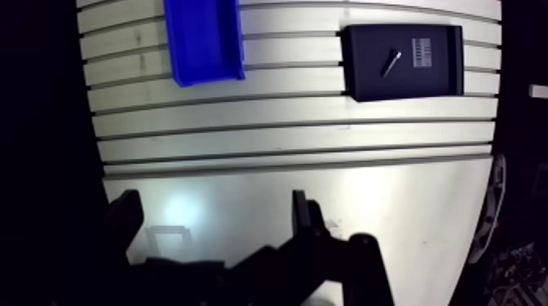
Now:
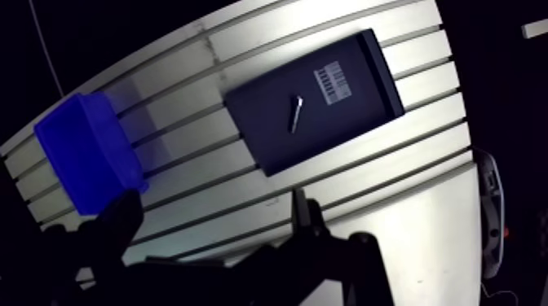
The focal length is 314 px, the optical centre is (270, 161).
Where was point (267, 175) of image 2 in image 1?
[357, 101]
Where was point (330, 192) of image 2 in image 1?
[385, 136]
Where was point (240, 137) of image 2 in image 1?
[339, 64]
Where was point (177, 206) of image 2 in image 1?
[259, 105]
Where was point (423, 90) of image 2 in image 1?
[475, 86]
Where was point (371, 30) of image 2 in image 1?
[460, 28]
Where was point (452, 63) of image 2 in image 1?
[498, 75]
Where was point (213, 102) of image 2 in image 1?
[330, 28]
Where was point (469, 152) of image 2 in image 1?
[489, 146]
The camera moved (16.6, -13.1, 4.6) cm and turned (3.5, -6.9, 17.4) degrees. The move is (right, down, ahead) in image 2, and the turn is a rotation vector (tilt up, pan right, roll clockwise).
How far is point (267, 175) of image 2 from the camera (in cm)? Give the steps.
Same point in image 1: (357, 101)
Lens distortion: small
Corrected for the turn = (357, 101) rotated by (-3.5, 6.9, -17.4) degrees = (377, 89)
Shift in x = 377 - 267 = 110 px
Pixels from centre = 377 - 270 = 107 px
Depth = (focal length · move right - pixels from centre · move ahead) / shift = (314 · 16.6 - 107 · 4.6) / 110 = (5212.4 - 492.2) / 110 = 4720.2 / 110 = 42.9 cm
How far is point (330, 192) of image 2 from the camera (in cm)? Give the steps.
Same point in image 1: (385, 136)
Lens distortion: too large to triangulate
Depth by eye ≈ 46.2 cm
